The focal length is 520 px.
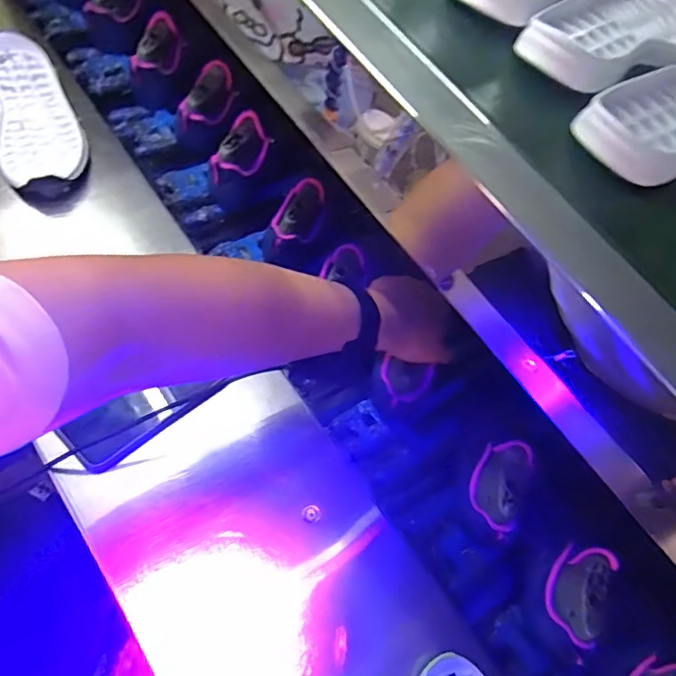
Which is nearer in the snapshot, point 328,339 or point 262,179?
point 328,339

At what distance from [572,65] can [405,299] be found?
0.846 feet

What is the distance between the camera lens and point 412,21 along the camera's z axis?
0.395m

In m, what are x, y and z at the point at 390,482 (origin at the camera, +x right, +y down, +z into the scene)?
(0.061, 0.169, 0.588)

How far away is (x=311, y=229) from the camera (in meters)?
0.673

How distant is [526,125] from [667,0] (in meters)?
0.220

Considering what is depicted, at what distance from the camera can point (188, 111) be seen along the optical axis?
749 mm

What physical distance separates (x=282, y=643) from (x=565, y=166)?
0.795 meters

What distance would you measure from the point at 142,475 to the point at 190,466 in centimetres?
6.2

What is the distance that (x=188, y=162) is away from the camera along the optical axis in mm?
801

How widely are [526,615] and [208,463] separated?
443 mm

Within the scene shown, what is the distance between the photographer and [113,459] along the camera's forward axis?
50.9 centimetres

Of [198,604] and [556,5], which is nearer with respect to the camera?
[556,5]

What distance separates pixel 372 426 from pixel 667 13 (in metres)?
0.480

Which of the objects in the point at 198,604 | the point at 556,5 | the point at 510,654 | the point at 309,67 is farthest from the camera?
the point at 309,67

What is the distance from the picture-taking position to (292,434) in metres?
0.718

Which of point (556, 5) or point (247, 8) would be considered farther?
point (247, 8)

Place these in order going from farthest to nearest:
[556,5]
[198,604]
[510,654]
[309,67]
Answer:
[309,67]
[198,604]
[510,654]
[556,5]

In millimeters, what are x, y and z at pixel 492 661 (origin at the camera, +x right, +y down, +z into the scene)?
(163, 342, 512)

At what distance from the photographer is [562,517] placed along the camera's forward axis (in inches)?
22.79

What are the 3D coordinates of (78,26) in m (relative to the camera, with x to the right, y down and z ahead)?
(-0.419, -0.504, 0.930)

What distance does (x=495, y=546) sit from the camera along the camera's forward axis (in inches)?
21.71

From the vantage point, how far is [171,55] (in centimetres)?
82.0
